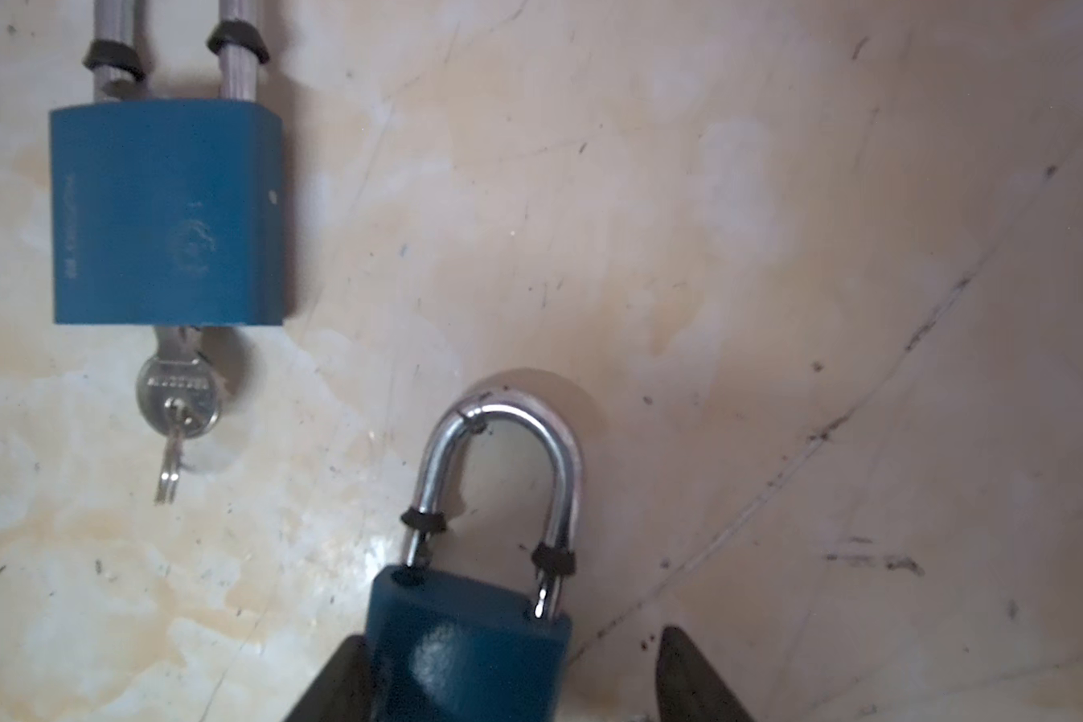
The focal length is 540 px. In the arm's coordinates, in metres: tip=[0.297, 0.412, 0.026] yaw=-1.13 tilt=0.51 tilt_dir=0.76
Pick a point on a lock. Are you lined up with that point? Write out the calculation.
Lock: at (469, 713)
Going straight down, the gripper lands at: (503, 672)
Error right in the image ≈ -0.006 m
Error up in the image ≈ -0.006 m
Image right, in the arm's axes = (cos(yaw), sin(yaw)) = (cos(-1.13), sin(-1.13)) = (0.427, -0.904)
Image up, in the arm's axes = (-sin(yaw), cos(yaw)) = (0.904, 0.427)
Move = error right * image right + error up * image up = -0.006 * (0.427, -0.904) + (-0.006) * (0.904, 0.427) = (-0.008, 0.003) m
Target = tip + move = (0.297, 0.412) + (-0.008, 0.003) = (0.289, 0.415) m
Distance to move = sqrt((-0.008)^2 + 0.003^2) = 0.009 m
Lined up (within 0.02 m)? 0.009 < 0.02, so yes
